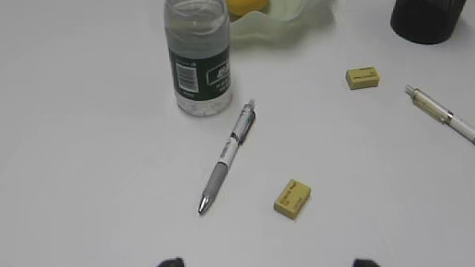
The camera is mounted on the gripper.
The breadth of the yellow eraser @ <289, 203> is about 2.1cm.
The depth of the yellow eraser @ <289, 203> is 39.8cm.
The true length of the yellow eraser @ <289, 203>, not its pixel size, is 3.4cm.
